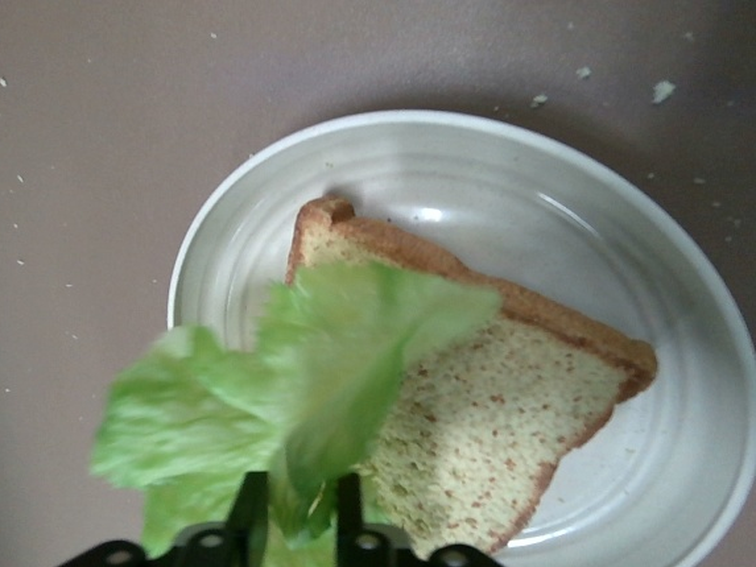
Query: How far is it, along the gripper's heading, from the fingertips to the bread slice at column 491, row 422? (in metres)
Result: Approx. 0.009 m.
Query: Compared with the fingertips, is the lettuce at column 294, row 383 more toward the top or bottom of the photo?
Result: Top.
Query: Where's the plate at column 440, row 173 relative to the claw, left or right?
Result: Right.
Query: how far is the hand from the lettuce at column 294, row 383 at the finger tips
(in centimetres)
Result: Approx. 4.1 cm.
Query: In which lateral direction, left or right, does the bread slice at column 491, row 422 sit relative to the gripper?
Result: Right.
